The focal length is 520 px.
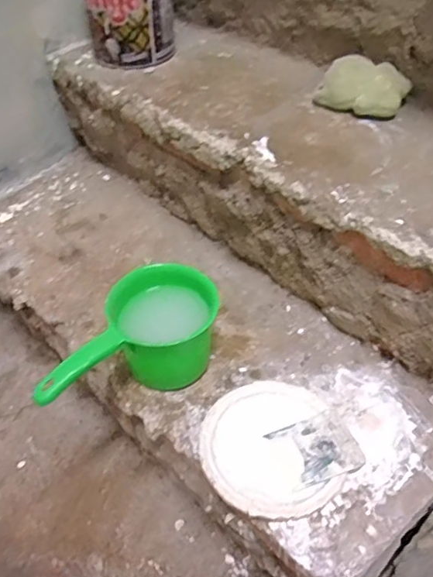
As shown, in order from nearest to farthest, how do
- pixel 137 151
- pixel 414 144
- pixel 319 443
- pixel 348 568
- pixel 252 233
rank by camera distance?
1. pixel 348 568
2. pixel 319 443
3. pixel 414 144
4. pixel 252 233
5. pixel 137 151

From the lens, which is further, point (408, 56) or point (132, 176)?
point (132, 176)

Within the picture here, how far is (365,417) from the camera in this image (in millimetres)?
644

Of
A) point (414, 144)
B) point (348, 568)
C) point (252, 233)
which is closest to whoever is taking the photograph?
point (348, 568)

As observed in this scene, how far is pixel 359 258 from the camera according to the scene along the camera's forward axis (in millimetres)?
632

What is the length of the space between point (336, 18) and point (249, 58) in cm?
15.7

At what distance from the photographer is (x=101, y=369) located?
72.2cm

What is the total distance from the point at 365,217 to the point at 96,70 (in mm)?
516

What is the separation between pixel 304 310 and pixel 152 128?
0.348 meters

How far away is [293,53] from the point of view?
839 millimetres

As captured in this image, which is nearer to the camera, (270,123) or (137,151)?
(270,123)

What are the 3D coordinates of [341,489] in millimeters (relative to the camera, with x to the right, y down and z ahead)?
(141, 225, 576)

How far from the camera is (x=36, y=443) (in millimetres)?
859

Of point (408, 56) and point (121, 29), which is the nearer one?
point (408, 56)

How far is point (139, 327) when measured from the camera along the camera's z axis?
0.627m

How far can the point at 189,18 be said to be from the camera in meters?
0.935

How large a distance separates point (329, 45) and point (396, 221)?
0.351 metres

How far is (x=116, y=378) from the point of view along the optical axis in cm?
69.0

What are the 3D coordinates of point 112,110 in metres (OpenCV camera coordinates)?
(-0.165, -0.282, 0.831)

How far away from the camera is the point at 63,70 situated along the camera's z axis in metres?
0.865

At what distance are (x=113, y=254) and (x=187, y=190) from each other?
0.528 feet

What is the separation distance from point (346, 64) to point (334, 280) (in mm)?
297

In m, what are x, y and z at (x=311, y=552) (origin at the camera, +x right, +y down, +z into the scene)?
(0.101, 0.281, 0.542)
